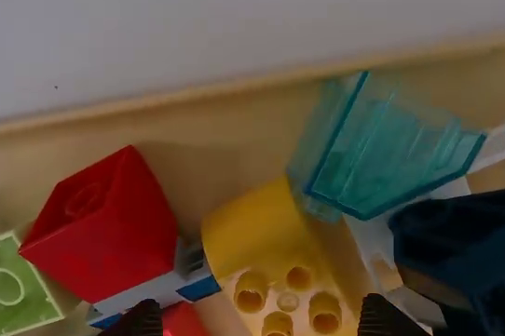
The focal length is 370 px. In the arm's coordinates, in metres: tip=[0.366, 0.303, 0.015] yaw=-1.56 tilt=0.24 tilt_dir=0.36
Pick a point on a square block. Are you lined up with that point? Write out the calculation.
Square block: pixel (5, 285)
Going straight down, the gripper lands at: (266, 290)
Offset right in the image ≈ -0.086 m
Offset up in the image ≈ -0.003 m
Image right, in the arm's axes = (cos(yaw), sin(yaw)) = (cos(-1.56), sin(-1.56)) = (0.011, -1.000)
Image up, in the arm's axes = (-sin(yaw), cos(yaw)) = (1.000, 0.011)
Move = offset right × image right + offset up × image up = -0.086 × (0.011, -1.000) + (-0.003) × (1.000, 0.011) = (-0.004, 0.086) m
Target = tip + move = (0.366, 0.303) + (-0.004, 0.086) = (0.362, 0.389) m
Distance to move = √((-0.004)² + 0.086²) = 0.086 m
Lined up (within 0.02 m)? 0.086 ≥ 0.02, so no
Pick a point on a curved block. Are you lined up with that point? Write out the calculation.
Curved block: pixel (252, 228)
Going straight down, the gripper lands at: (266, 290)
Offset right in the image ≈ -0.005 m
Offset up in the image ≈ 0.018 m
Image right, in the arm's axes = (cos(yaw), sin(yaw)) = (cos(-1.56), sin(-1.56)) = (0.011, -1.000)
Image up, in the arm's axes = (-sin(yaw), cos(yaw)) = (1.000, 0.011)
Move = offset right × image right + offset up × image up = -0.005 × (0.011, -1.000) + 0.018 × (1.000, 0.011) = (0.018, 0.005) m
Target = tip + move = (0.366, 0.303) + (0.018, 0.005) = (0.384, 0.308) m
Distance to move = √(0.018² + 0.005²) = 0.019 m
Lined up (within 0.02 m)? 0.019 < 0.02, so yes
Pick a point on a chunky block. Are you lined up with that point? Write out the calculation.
Chunky block: pixel (107, 233)
Going straight down, the gripper lands at: (266, 290)
Offset right in the image ≈ -0.044 m
Offset up in the image ≈ 0.019 m
Image right, in the arm's axes = (cos(yaw), sin(yaw)) = (cos(-1.56), sin(-1.56)) = (0.011, -1.000)
Image up, in the arm's axes = (-sin(yaw), cos(yaw)) = (1.000, 0.011)
Move = offset right × image right + offset up × image up = -0.044 × (0.011, -1.000) + 0.019 × (1.000, 0.011) = (0.019, 0.044) m
Target = tip + move = (0.366, 0.303) + (0.019, 0.044) = (0.385, 0.347) m
Distance to move = √(0.019² + 0.044²) = 0.048 m
Lined up (within 0.02 m)? 0.048 ≥ 0.02, so no
